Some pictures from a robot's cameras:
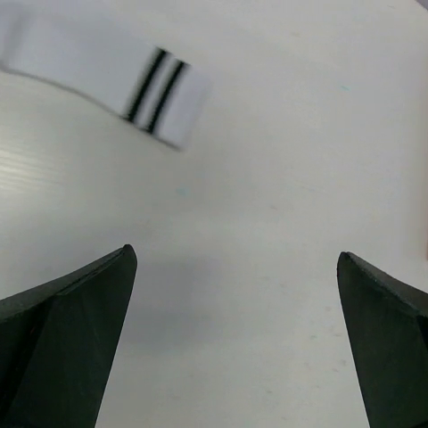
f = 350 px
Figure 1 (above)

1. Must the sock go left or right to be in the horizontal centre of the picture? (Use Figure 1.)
Right.
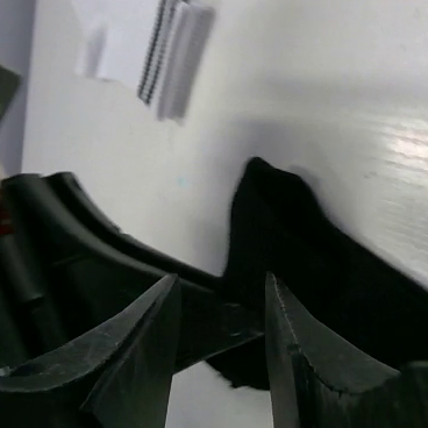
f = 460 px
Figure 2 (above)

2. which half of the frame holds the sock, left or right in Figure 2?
Right.
